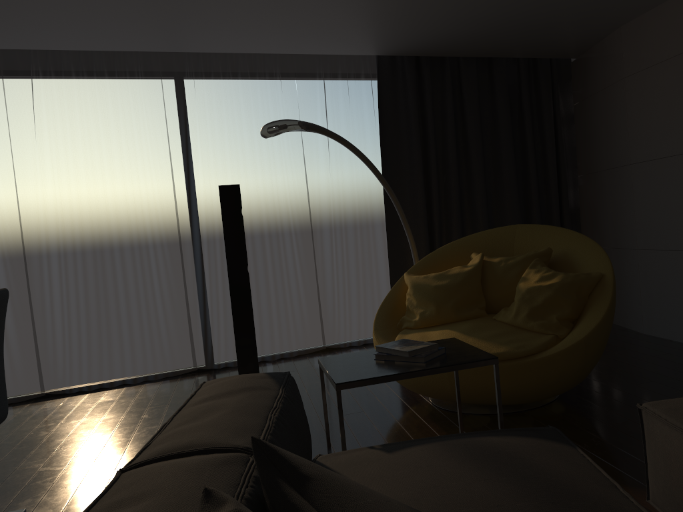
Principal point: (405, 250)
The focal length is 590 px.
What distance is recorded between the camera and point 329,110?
5281mm

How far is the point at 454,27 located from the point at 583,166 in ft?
6.73

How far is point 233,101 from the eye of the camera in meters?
4.96

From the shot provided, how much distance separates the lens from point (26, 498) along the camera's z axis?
265cm

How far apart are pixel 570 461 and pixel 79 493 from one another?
2272mm

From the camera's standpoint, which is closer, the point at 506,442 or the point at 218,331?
the point at 506,442

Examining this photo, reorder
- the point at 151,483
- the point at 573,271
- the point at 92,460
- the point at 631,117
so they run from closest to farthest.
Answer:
the point at 151,483 → the point at 92,460 → the point at 573,271 → the point at 631,117

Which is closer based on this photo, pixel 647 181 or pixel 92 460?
pixel 92 460

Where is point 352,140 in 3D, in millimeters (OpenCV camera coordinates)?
(-487, -1003, 5354)

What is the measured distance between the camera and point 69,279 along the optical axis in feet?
14.8

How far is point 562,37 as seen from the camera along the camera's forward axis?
4.85 metres

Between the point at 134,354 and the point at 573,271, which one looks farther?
the point at 134,354

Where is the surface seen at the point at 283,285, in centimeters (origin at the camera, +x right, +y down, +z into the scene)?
(-106, 30, 510)

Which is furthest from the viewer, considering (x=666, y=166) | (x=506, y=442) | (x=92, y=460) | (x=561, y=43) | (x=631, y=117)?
(x=561, y=43)

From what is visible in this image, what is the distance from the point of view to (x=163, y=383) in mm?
4651

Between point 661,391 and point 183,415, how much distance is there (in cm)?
279

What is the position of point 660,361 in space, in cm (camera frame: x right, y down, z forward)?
(171, 75, 394)

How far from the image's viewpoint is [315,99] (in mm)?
5242

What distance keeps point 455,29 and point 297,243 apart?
87.7 inches

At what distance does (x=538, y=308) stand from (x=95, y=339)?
3.45 m

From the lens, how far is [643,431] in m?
2.04

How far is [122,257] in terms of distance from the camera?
4.61 metres

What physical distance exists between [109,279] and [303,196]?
1692 millimetres
